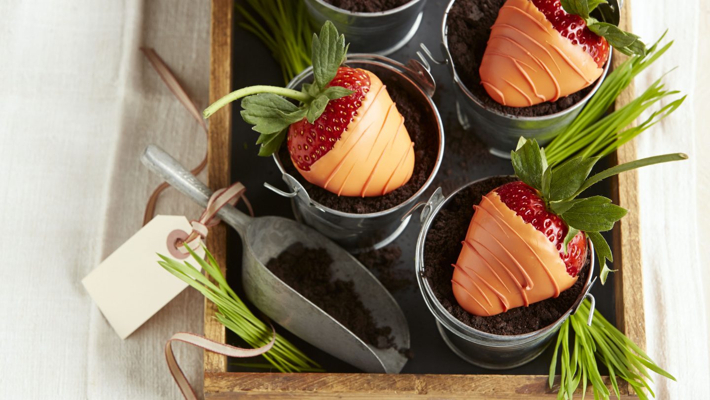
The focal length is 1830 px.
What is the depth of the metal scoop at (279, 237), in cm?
76.2
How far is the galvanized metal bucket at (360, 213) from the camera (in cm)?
75.8
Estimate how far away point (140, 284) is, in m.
0.789
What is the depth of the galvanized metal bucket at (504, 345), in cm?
73.6
